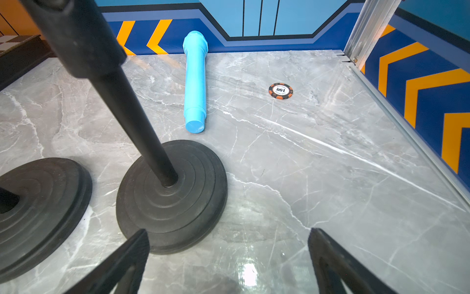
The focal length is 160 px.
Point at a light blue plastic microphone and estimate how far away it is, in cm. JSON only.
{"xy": [195, 84], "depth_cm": 24.5}
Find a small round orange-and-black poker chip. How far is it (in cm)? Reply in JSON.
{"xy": [280, 91], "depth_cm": 28.4}
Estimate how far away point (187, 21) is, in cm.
36.7
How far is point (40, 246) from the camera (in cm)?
14.3
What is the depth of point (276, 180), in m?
0.186
